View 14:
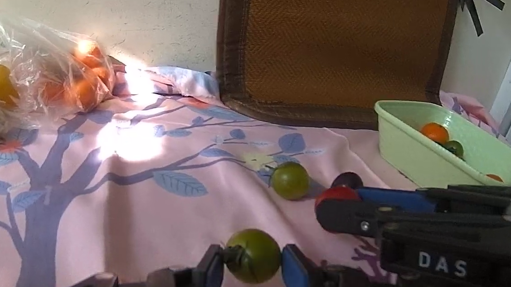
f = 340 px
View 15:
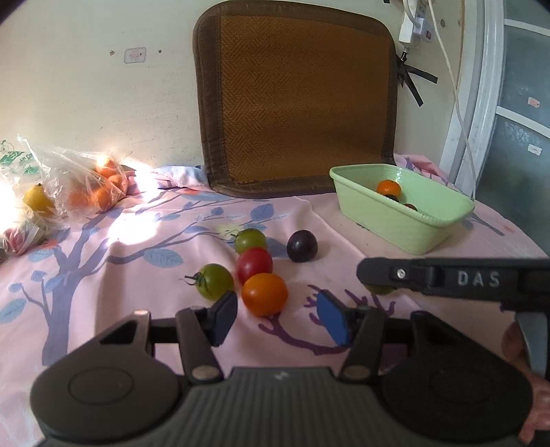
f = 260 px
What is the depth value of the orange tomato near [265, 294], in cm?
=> Its depth is about 16.1 centimeters.
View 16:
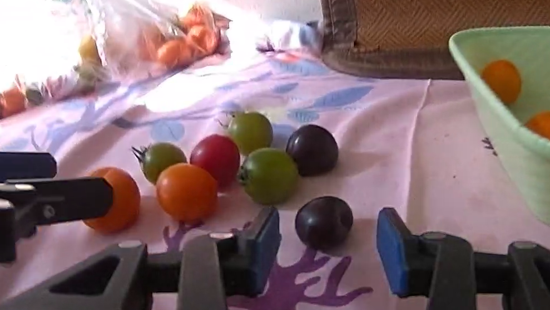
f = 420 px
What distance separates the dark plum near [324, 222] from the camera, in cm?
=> 16.1 centimeters or so.
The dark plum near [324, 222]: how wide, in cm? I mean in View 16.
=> It's about 2.3 centimeters across.
